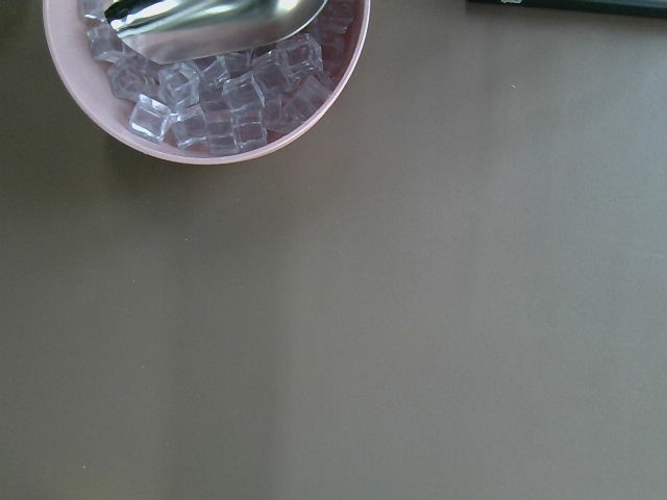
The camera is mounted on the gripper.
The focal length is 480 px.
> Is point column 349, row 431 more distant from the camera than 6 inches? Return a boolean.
true
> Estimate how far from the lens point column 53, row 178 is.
About 39 centimeters.
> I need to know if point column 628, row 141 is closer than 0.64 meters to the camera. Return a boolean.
true
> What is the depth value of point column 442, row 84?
Maybe 38 centimeters.
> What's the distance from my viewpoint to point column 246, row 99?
Depth: 33 centimeters.
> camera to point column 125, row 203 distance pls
39 centimeters from the camera.
